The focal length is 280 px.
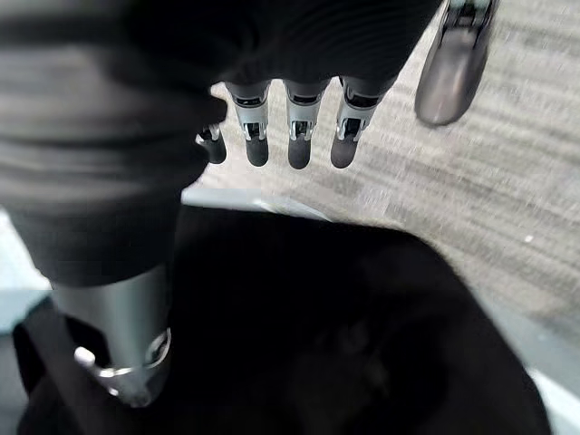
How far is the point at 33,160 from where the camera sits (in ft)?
0.15

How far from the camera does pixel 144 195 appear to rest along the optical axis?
53 mm

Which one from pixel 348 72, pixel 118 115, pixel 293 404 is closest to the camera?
pixel 118 115

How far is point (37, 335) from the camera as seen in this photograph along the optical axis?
99 millimetres

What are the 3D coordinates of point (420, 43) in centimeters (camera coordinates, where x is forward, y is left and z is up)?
(39.7, -20.3, 26.2)

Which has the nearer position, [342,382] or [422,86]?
[342,382]

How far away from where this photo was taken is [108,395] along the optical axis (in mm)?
100

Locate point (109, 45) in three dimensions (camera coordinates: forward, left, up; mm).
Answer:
(41, 24, 27)

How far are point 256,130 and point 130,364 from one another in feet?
0.43

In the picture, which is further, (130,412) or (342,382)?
(342,382)

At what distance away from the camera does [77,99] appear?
43mm

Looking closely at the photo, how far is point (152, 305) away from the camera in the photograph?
2.66 inches

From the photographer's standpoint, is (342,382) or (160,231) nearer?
(160,231)

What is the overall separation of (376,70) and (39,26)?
8.8 centimetres

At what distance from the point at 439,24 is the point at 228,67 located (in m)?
0.46

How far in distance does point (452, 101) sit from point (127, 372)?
463 millimetres

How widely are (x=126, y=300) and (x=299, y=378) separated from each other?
0.319 feet

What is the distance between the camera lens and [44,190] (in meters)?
0.05

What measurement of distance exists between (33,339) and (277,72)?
12.2 centimetres

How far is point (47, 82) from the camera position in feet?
0.14

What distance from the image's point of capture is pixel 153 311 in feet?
0.23

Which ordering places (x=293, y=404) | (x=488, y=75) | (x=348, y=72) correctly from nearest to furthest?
(x=348, y=72) → (x=293, y=404) → (x=488, y=75)

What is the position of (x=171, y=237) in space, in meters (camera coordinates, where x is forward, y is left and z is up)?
(0.066, 0.024, -0.001)
